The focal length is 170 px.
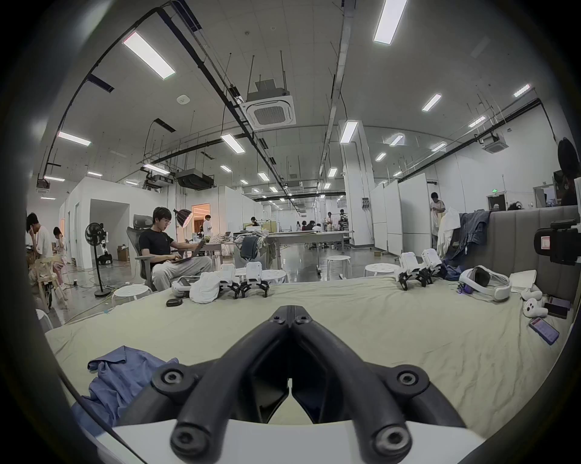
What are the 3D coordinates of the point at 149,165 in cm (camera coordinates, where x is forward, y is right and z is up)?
(439.8, -497.4, 234.4)

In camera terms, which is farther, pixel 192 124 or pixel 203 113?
pixel 192 124

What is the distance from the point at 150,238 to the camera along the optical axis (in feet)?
4.63

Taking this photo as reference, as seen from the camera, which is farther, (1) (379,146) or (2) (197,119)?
(1) (379,146)

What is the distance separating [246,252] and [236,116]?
3266mm

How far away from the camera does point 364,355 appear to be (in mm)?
339

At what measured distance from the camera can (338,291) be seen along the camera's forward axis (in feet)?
2.75

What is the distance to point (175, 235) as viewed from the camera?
6114 millimetres

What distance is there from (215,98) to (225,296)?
573.6cm

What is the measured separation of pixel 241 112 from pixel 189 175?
142.54 inches

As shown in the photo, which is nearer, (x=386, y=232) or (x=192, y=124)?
(x=386, y=232)

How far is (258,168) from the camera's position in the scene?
7623 mm

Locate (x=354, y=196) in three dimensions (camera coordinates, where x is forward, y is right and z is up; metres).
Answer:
(5.888, 2.311, 1.317)

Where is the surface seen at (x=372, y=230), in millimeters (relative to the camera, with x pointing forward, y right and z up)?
(5718, 2918, 81)

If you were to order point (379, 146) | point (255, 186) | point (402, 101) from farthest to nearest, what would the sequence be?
point (255, 186)
point (379, 146)
point (402, 101)

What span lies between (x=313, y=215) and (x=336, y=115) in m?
4.33

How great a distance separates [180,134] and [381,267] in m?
7.69

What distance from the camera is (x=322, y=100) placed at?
14.685 feet

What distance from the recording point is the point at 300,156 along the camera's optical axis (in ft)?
24.54

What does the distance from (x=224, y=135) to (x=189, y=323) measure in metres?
4.60

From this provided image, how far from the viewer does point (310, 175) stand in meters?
8.03

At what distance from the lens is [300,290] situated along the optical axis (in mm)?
919

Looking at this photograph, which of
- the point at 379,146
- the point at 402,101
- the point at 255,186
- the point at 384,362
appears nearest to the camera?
the point at 384,362
